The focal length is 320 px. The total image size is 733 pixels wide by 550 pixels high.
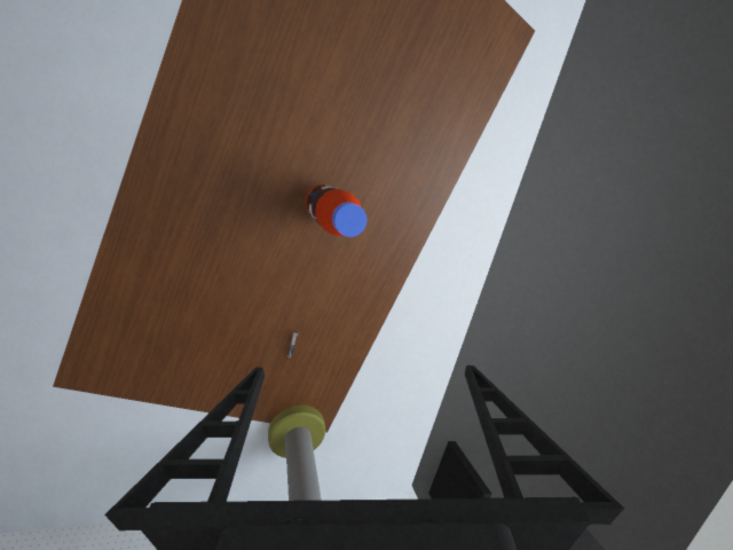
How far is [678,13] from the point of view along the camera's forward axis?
50.47 inches

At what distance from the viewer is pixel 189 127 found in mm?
357

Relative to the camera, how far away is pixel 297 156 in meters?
0.40

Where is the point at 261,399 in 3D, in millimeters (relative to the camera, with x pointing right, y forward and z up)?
(-160, 492, -190)

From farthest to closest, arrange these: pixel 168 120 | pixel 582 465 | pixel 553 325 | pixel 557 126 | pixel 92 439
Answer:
pixel 582 465 → pixel 553 325 → pixel 557 126 → pixel 92 439 → pixel 168 120

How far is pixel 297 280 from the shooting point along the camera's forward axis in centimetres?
44.9

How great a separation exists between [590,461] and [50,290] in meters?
2.87

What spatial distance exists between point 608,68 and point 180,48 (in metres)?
1.59

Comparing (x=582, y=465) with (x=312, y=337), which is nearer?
(x=312, y=337)

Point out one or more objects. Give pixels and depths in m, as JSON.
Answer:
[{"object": "bottle", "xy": [343, 217], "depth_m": 0.290}, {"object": "bolt", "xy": [294, 336], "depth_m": 0.465}]

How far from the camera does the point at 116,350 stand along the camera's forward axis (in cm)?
40.7

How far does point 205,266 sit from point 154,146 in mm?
145

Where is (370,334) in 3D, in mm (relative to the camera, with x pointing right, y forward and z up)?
(6, 513, -94)

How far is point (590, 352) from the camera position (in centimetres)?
179.6

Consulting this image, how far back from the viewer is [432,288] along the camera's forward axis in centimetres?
52.1

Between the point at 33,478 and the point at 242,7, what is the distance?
640mm

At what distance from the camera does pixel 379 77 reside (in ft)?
1.31

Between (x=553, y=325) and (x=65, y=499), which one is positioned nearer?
(x=65, y=499)
